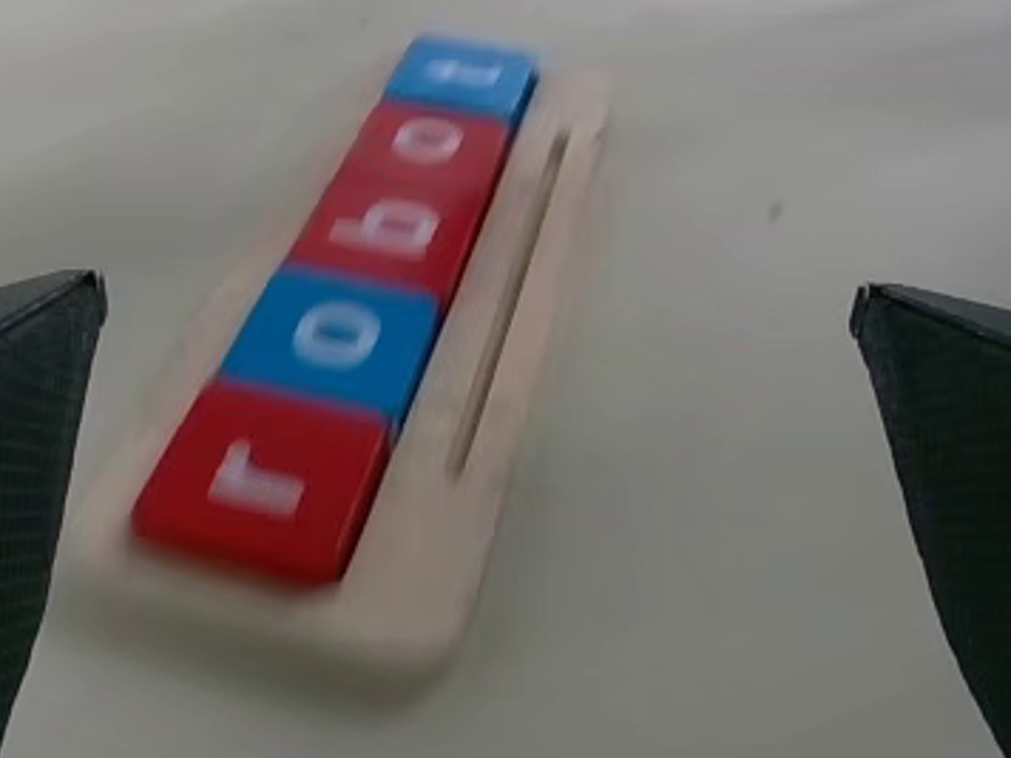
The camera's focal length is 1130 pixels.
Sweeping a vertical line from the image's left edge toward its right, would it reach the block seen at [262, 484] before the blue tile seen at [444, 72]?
yes
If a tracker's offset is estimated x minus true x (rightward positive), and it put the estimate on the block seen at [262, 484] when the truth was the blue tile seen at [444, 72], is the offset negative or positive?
negative
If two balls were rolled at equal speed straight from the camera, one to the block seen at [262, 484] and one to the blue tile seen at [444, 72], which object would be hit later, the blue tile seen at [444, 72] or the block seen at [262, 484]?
the blue tile
